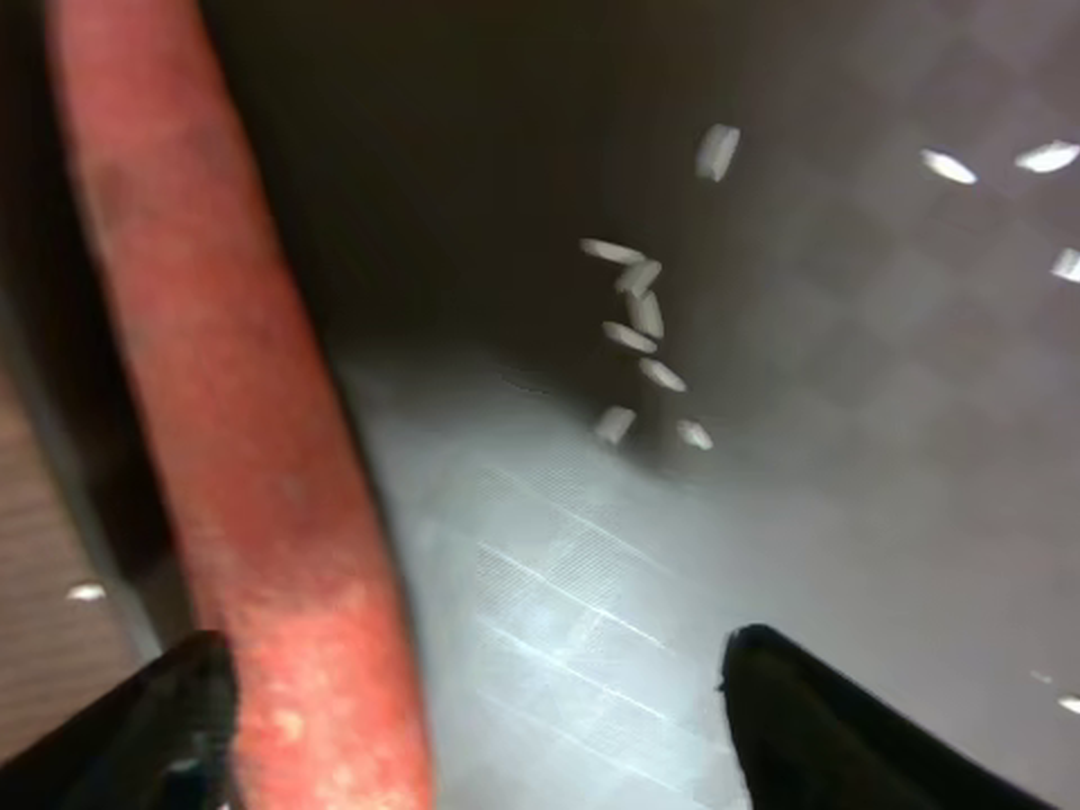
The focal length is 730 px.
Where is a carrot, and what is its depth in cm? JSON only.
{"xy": [264, 487], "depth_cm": 9.1}
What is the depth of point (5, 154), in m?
0.096
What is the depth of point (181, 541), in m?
0.094
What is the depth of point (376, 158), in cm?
9.8
